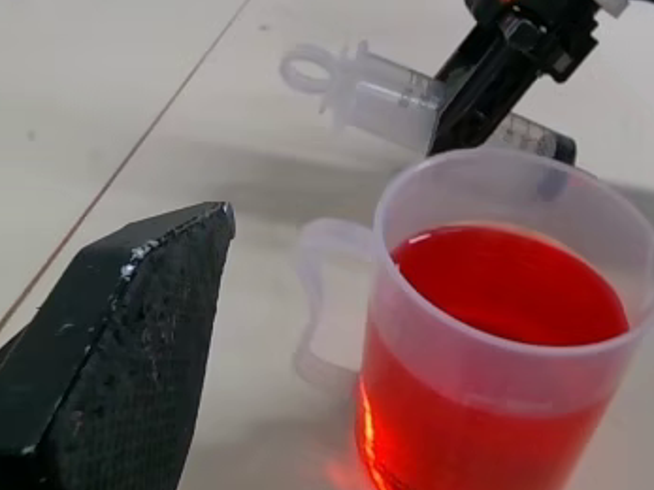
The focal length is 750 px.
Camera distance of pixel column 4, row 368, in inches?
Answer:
2.6 inches
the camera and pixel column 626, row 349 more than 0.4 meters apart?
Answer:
no
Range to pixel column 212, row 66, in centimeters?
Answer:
47.9 centimeters
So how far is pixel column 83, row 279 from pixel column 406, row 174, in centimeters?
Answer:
17.9 centimeters
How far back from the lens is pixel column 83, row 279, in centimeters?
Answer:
7.5 centimeters
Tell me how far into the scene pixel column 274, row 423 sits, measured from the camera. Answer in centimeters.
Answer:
28.3 centimeters
